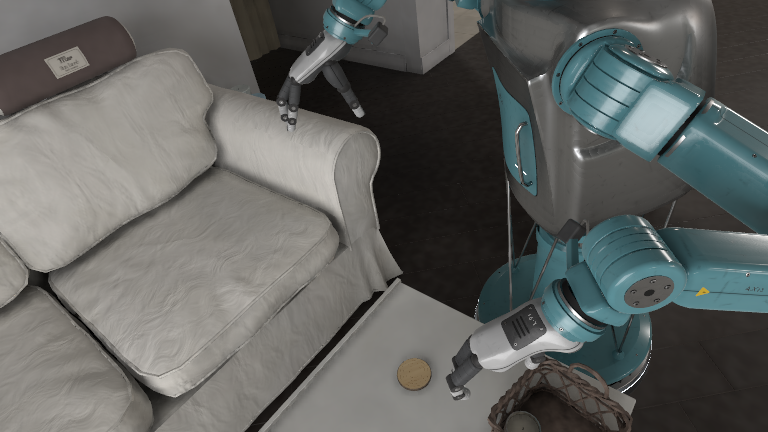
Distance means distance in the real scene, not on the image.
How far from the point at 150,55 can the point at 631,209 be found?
1.457m

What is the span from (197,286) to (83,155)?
52.5 centimetres

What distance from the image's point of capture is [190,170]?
1601 millimetres

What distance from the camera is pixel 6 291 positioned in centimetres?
127.6

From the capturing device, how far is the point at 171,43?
68.69 inches

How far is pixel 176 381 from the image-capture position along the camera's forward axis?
1.114 metres

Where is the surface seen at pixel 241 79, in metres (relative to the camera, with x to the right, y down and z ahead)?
(-0.625, -0.599, 2.032)

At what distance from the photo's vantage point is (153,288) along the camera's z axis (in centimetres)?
128.2

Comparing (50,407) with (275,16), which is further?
(275,16)

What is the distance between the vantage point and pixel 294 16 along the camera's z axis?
3548 mm

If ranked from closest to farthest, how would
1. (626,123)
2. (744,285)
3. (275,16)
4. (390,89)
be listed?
1. (744,285)
2. (626,123)
3. (390,89)
4. (275,16)

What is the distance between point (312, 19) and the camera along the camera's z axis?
3.446 meters

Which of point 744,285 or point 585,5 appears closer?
point 744,285

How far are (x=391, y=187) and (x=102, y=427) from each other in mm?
1503

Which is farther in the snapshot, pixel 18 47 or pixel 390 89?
pixel 390 89

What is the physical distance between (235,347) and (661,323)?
1.316m

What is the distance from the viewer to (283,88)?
744 millimetres

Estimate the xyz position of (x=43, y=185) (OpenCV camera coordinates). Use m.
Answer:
(-0.947, -0.085, 1.289)

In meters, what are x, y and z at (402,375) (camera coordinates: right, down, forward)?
(0.040, 0.342, 0.994)

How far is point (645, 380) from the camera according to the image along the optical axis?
1365mm

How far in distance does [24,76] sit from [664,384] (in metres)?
1.977

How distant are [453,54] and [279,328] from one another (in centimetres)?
253.7

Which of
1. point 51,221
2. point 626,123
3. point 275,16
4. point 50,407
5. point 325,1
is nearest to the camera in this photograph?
point 626,123
